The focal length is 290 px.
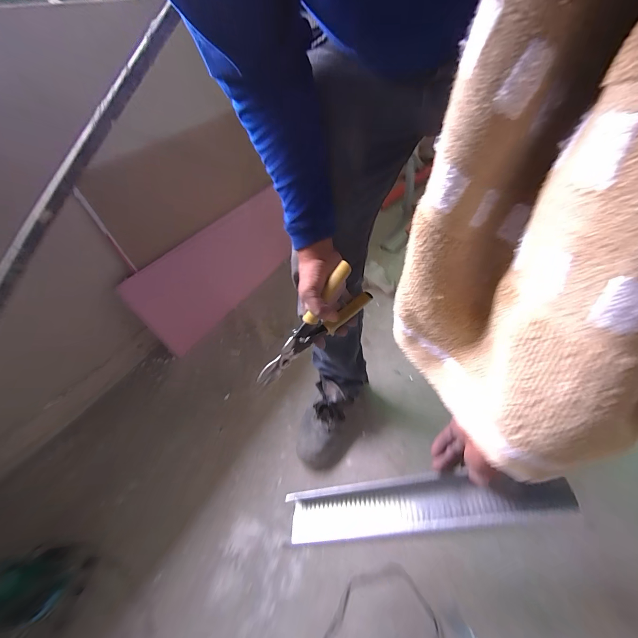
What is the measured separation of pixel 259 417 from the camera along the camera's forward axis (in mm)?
820

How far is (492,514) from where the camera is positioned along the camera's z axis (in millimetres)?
405

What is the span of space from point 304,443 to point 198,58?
119.8cm

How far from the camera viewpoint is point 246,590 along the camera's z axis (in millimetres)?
575

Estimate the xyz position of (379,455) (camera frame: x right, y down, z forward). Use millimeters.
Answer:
(150, 337, 722)

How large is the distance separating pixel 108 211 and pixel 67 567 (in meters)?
0.795

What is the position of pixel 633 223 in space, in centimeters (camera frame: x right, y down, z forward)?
(7.4, -2.2, 6.9)

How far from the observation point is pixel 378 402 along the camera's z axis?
2.727ft

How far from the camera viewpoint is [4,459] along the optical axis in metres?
0.699

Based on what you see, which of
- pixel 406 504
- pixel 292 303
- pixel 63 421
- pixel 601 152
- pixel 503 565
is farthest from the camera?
pixel 292 303

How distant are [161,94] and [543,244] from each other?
1.119m

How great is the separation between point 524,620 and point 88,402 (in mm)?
1123

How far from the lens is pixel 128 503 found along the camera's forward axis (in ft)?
2.205

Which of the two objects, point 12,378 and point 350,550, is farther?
point 350,550

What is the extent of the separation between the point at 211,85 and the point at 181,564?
1.331m

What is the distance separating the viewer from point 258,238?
1.204m

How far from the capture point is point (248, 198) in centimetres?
116.2

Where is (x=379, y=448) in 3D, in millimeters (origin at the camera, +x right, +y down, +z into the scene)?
(151, 324, 733)

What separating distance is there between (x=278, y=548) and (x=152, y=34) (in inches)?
36.78

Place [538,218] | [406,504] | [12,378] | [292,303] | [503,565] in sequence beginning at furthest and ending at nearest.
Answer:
[292,303] > [503,565] > [12,378] > [406,504] > [538,218]

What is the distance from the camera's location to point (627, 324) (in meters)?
0.077

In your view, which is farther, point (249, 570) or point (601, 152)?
point (249, 570)

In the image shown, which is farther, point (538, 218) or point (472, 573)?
point (472, 573)
